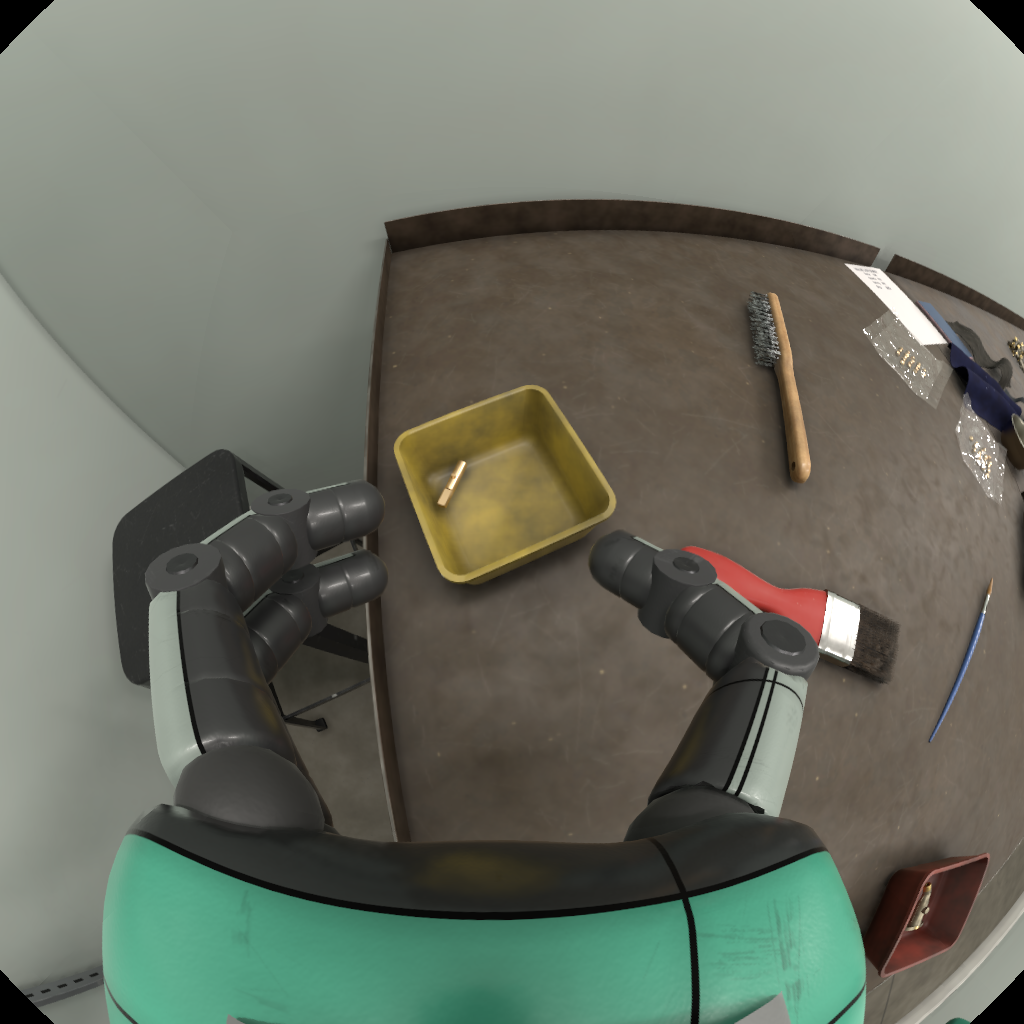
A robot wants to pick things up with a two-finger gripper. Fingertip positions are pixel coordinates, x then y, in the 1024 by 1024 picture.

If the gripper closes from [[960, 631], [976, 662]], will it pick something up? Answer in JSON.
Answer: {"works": true}

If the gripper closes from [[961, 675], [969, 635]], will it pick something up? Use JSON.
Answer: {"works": false, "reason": "too_narrow"}

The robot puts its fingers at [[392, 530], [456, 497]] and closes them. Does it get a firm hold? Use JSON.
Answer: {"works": true}

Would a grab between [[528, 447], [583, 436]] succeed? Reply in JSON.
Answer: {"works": true}

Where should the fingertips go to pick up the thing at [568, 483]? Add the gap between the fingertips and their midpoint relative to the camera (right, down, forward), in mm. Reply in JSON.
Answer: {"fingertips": [[529, 466], [595, 443]], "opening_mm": 53, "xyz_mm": [37, -41, 294]}

